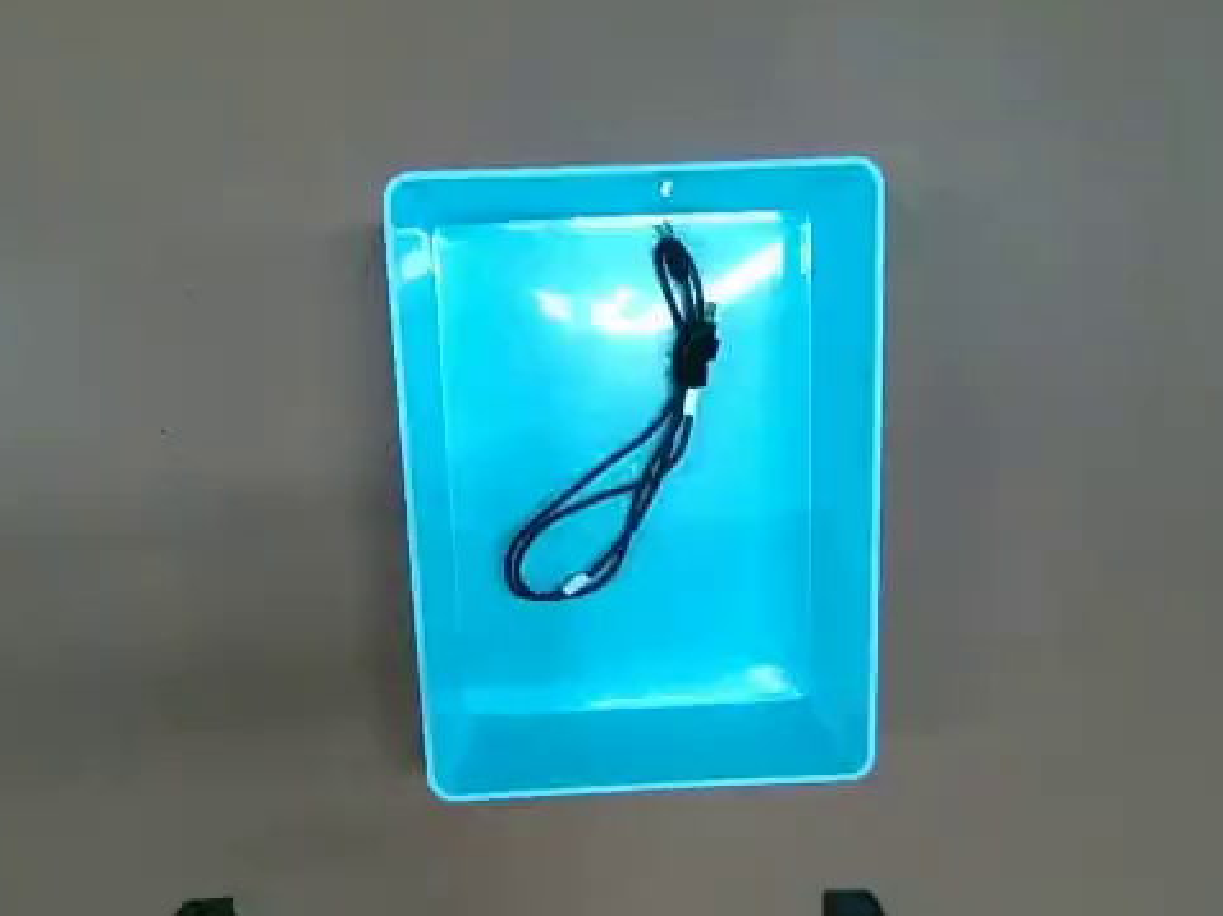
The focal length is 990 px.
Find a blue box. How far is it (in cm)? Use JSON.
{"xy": [720, 666], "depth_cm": 62.4}
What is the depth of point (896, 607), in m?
0.62
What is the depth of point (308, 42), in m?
0.55
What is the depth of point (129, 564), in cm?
60.1
